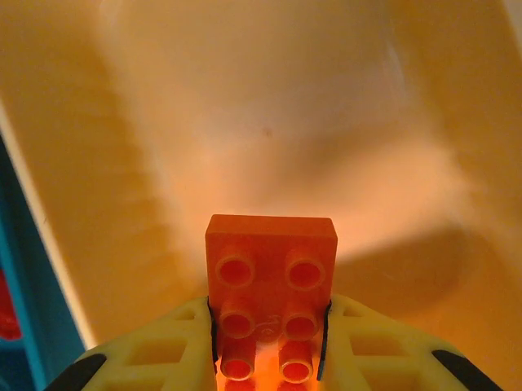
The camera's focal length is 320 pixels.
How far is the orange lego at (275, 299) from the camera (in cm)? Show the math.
True span ~ 3.1 cm
Opposite edges: (209, 297), (328, 301)
Apparent span = sqrt((328 - 209)**2 + (301 - 297)**2) = 119 px
Depth = focal length * true span / apparent span = 320 * 3.1 / 119 = 8.3 cm
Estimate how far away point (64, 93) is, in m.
0.14
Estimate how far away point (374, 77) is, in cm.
13.6
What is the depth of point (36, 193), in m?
0.12
